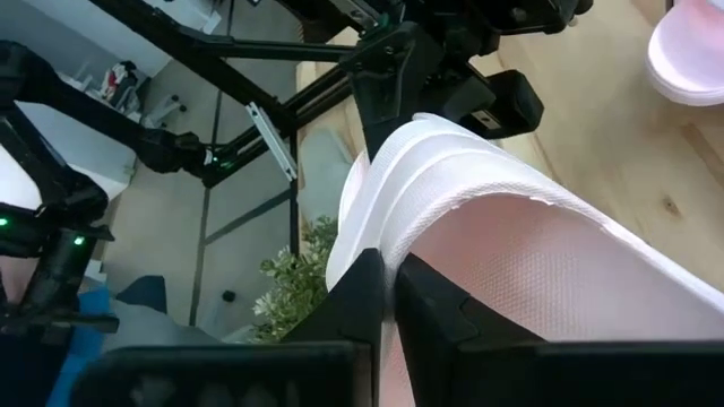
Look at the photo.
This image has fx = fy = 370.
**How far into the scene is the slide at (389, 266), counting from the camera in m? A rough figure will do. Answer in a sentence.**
Measured from the camera, the slide at (389, 266) is 0.10 metres away.

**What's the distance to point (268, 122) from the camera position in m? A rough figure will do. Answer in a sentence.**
The camera is separated from point (268, 122) by 0.66 metres.

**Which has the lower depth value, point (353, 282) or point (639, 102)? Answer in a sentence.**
When point (353, 282) and point (639, 102) are compared by distance to the camera, the closer is point (353, 282).

